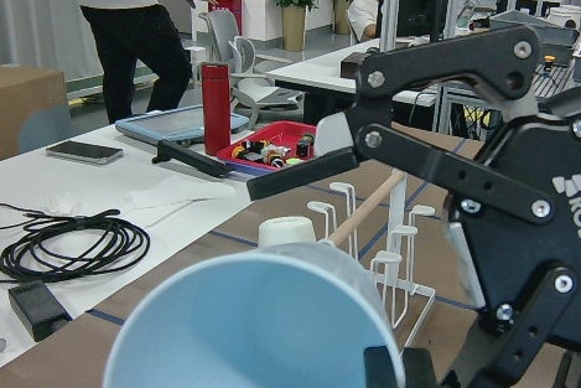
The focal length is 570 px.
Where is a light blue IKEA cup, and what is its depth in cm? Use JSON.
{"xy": [247, 345], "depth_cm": 20.2}
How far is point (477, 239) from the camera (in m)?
0.190
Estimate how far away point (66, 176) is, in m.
1.234
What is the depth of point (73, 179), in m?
1.223
